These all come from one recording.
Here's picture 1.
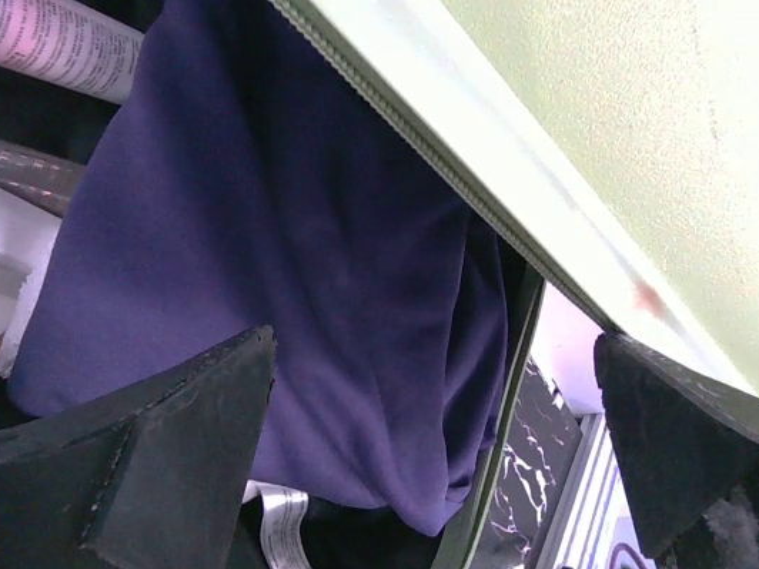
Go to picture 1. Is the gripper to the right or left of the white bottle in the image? right
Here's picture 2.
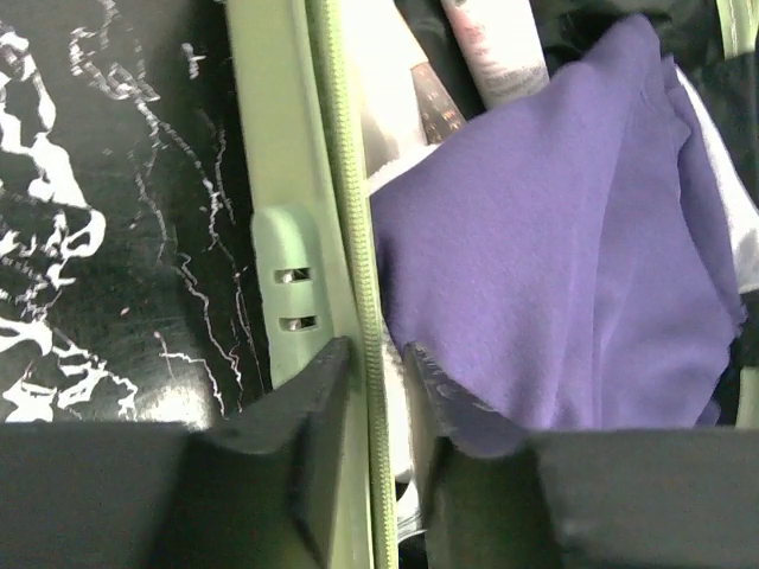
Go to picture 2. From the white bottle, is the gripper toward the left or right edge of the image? left
